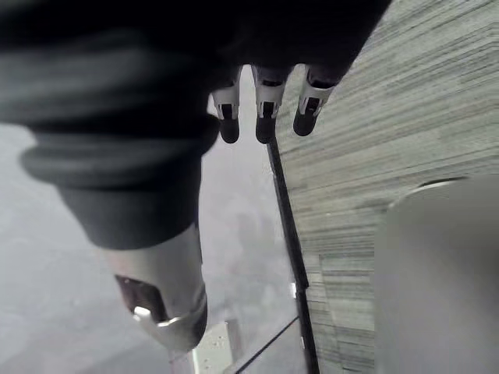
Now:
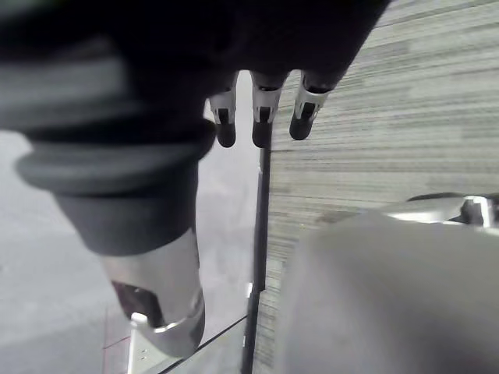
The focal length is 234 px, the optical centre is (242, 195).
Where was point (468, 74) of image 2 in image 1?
[447, 23]
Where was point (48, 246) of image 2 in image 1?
[104, 278]
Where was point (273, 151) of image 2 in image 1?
[282, 154]
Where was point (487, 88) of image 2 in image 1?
[470, 30]
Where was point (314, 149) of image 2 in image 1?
[320, 139]
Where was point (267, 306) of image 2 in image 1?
[316, 302]
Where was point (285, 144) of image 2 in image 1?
[292, 143]
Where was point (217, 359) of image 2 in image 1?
[278, 363]
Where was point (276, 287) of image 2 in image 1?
[319, 282]
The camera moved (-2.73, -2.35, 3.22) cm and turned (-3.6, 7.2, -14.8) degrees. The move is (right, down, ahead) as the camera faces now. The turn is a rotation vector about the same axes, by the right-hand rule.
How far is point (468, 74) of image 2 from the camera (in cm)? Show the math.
Match in image 1: (447, 23)
Lens distortion: too large to triangulate
Estimated depth ≈ 51.7 cm
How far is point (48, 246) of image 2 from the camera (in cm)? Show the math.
Match in image 1: (104, 278)
Lens distortion: small
Without the rotation = (104, 278) rotated by (3.6, -7.2, 14.8) degrees = (47, 224)
Disparity in y = 224 - 246 = -22 px
Pixels from centre = 224 - 195 = 29 px
Depth = (focal length · move down - pixels from centre · move ahead) / disparity = (234 · (-2.35) - 29 · 3.22) / (-22) = (-549.9 - 93.38) / (-22) = -643.28 / (-22) = 29.2 cm
